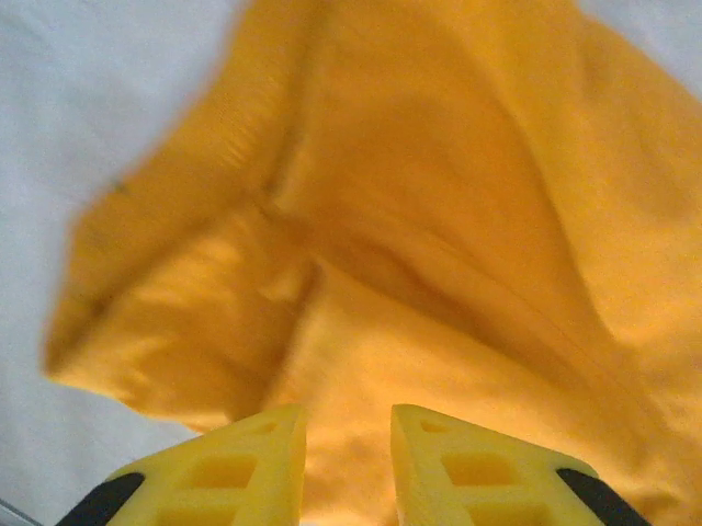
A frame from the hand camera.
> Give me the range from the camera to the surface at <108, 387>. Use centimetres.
It's 14.4cm away.
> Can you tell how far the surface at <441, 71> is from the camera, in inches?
Approximately 5.3in.
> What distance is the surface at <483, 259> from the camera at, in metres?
That's 0.148m.
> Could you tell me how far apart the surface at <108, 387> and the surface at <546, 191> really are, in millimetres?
Just about 162mm.
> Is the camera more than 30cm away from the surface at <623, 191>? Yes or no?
No.
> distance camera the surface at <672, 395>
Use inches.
Roughly 6.4in.
